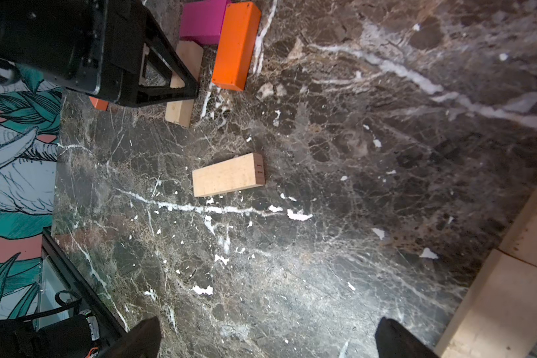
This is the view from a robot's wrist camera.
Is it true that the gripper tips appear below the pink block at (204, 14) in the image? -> Yes.
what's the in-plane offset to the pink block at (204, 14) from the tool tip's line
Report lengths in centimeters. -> 6.0 cm left and 14.3 cm up, roughly.
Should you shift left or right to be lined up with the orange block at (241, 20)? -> Easy: left.
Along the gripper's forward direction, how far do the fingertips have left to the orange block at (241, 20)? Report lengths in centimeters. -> 16.4 cm along the approach axis.
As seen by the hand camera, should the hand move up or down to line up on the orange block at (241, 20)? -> Up in the wrist-cam view.
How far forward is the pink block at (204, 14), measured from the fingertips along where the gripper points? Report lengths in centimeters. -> Approximately 19.4 cm.
